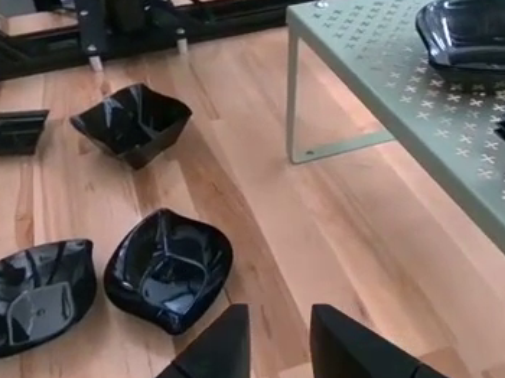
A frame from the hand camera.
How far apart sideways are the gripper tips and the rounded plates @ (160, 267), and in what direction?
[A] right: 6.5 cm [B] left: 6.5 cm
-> [B]
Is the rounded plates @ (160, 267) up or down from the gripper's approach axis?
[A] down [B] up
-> [A]
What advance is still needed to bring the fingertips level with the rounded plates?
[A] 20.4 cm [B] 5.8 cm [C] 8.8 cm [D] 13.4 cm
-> [A]
